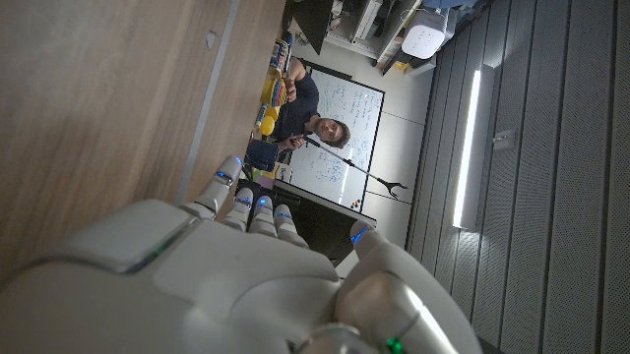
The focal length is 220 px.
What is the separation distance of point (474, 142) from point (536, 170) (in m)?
0.45

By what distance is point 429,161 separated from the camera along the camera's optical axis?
233.2 centimetres

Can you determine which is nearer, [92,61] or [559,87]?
[92,61]

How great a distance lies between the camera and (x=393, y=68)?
2.57m

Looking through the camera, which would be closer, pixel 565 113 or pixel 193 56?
pixel 193 56

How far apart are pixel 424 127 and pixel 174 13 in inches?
112.34

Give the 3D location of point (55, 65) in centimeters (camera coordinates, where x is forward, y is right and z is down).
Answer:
(9.1, -10.7, -4.5)

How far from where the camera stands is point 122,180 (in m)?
0.14

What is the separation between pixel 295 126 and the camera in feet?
5.29

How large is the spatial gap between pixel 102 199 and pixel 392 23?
259.5cm

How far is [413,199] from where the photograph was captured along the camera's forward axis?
245.3 centimetres

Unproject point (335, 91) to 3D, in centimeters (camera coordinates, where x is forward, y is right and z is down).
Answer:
(215.7, 24.2, -82.8)

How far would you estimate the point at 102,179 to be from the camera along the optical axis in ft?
0.42

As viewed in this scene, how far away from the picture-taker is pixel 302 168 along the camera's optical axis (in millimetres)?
2049

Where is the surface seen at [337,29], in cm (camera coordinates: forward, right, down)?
(228.8, 27.7, -147.9)

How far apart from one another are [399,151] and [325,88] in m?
1.08

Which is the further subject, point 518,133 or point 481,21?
point 481,21

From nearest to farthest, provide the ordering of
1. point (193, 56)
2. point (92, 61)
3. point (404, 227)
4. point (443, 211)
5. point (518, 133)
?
point (92, 61) < point (193, 56) < point (518, 133) < point (443, 211) < point (404, 227)

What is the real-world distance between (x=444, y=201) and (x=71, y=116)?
2.34 metres

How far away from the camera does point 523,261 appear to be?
128.1 cm

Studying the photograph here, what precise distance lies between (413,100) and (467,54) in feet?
1.97

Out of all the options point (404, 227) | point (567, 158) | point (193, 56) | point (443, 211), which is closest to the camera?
point (193, 56)

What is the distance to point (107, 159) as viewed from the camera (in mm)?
129
